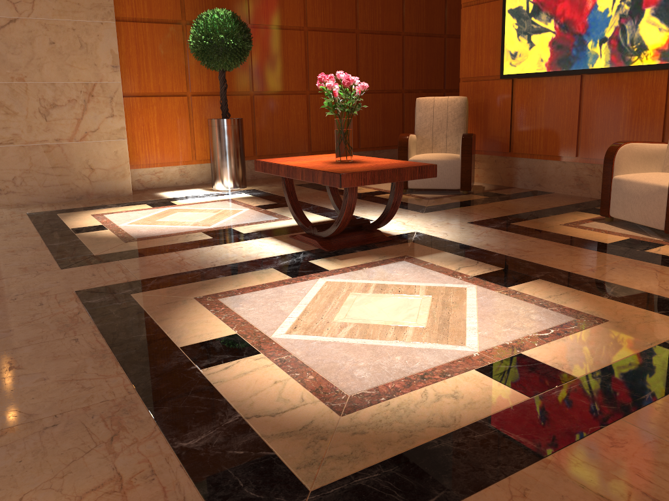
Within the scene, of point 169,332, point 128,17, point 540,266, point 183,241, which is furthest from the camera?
point 128,17

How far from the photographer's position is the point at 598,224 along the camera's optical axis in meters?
4.27

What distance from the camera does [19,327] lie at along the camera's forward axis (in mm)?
2530

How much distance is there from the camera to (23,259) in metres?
3.69

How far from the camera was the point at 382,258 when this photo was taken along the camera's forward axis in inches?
138

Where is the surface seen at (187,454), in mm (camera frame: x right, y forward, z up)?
(-400, 1573, -618)

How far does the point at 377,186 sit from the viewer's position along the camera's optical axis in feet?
21.2

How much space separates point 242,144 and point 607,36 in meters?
3.77

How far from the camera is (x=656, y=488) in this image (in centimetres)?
139

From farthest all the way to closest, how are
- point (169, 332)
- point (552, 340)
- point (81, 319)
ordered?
point (81, 319) → point (169, 332) → point (552, 340)

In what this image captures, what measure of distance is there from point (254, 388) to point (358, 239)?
2.08 meters

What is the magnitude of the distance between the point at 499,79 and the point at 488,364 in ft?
15.4

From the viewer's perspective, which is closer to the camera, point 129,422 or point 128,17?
point 129,422

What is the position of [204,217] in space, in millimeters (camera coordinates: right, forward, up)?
(-1102, 4920, 84)

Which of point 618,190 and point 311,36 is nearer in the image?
point 618,190

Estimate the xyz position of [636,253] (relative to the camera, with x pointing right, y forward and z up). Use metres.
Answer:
(1.81, 3.47, -0.16)

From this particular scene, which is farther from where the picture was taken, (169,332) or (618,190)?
(618,190)

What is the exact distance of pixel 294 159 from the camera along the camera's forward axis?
4.17 m

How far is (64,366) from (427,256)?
2109 mm

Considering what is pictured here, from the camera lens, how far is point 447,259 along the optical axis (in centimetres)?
343

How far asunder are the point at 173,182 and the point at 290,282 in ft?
14.0

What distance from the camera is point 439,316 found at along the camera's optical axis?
8.30 ft

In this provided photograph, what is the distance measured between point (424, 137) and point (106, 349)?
4555 mm
